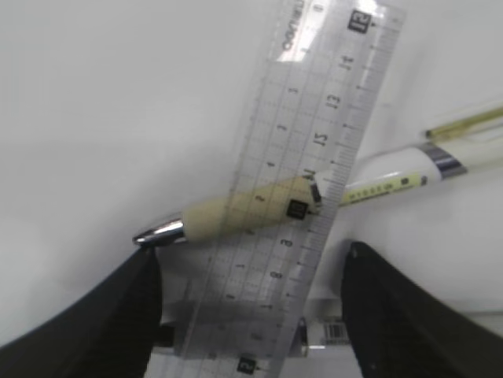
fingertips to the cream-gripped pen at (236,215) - 21 mm
